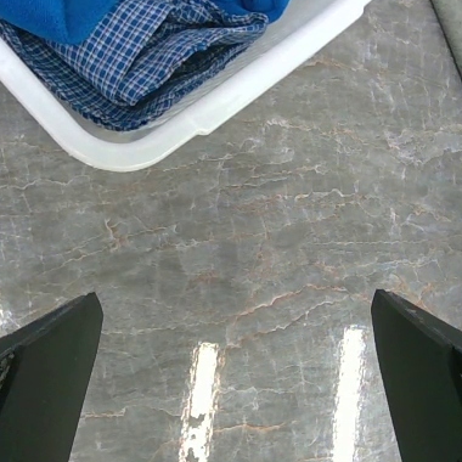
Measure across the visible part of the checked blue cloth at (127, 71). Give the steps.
True size ≈ 7.1 cm
Edges: (118, 1), (135, 127)
Size in pixels = √((135 − 118)² + (127 − 1)²) = 127 px
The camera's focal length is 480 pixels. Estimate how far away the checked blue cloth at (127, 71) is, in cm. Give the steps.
Distance from the camera = focal length × true size / size in pixels = 480 × 7.1 / 127 = 26.8 cm
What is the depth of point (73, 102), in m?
0.28
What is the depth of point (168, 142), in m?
0.25
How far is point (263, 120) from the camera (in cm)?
38.7
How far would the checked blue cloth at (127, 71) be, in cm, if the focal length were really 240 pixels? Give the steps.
Distance from the camera = focal length × true size / size in pixels = 240 × 7.1 / 127 = 13.4 cm
